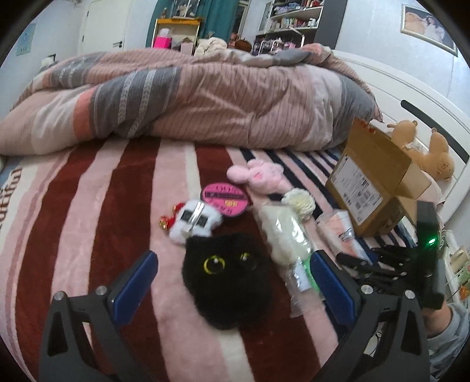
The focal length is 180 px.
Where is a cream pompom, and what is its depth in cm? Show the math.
Position in the image: (298, 201)
Endpoints: (288, 191), (312, 213)
Apparent size = √((312 − 288)² + (213 − 191)²) = 33 px
Actual size ≈ 5.3 cm
Distance from the camera = focal length × actual size / apparent size = 180 × 5.3 / 33 = 28.9 cm
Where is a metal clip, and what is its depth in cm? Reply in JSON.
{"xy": [198, 211], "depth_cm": 21.2}
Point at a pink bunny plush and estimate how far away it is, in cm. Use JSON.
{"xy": [258, 175], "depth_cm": 28.9}
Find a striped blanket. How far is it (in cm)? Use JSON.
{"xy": [88, 206], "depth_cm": 19.5}
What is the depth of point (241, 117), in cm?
38.6
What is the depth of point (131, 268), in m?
0.084
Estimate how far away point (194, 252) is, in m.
0.157
